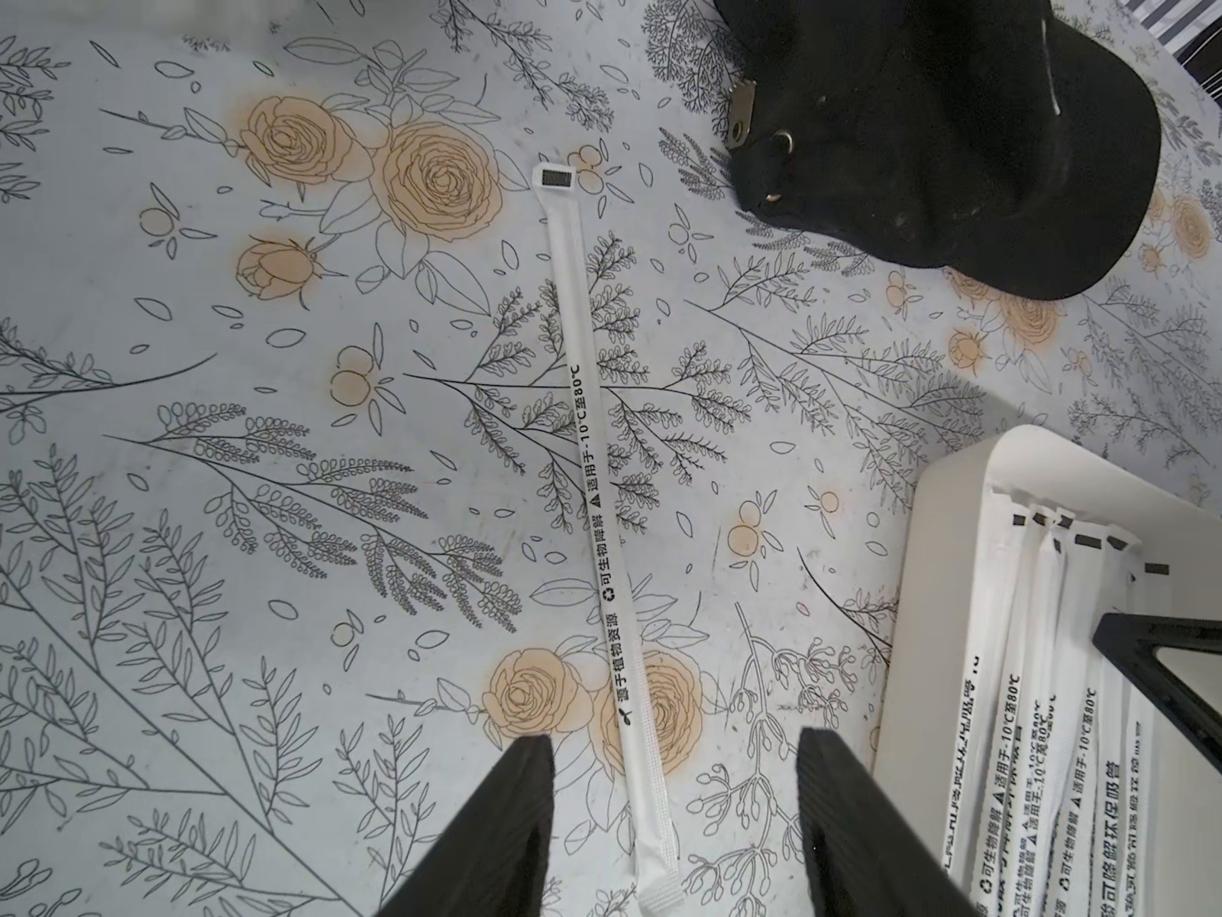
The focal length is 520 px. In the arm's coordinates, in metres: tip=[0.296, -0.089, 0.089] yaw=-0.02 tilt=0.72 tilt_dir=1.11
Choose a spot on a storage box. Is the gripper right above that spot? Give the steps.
Storage box: pixel (1211, 857)
Where the gripper would land: (583, 668)
Offset right in the image ≈ 0.278 m
Offset up in the image ≈ -0.090 m
Image right, in the arm's axes = (cos(yaw), sin(yaw)) = (cos(-0.02), sin(-0.02)) = (1.000, -0.020)
Image up, in the arm's axes = (-sin(yaw), cos(yaw)) = (0.020, 1.000)
Move = offset right × image right + offset up × image up = 0.278 × (1.000, -0.020) + (-0.090) × (0.020, 1.000) = (0.276, -0.096) m
Goal = tip + move = (0.296, -0.089) + (0.276, -0.096) = (0.572, -0.185) m
Distance to move = √(0.276² + (-0.096)²) = 0.292 m
Lined up (within 0.02 m)? 0.292 ≥ 0.02, so no
